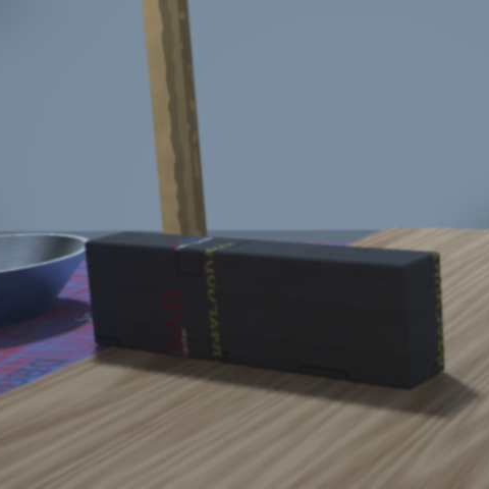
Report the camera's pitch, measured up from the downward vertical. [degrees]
80°.

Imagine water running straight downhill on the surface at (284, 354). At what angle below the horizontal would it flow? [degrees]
90°.

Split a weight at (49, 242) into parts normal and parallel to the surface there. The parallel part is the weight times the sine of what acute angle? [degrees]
55°.

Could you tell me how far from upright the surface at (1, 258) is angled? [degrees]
38°.

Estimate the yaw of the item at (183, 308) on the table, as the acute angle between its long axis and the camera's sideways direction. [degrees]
39°.

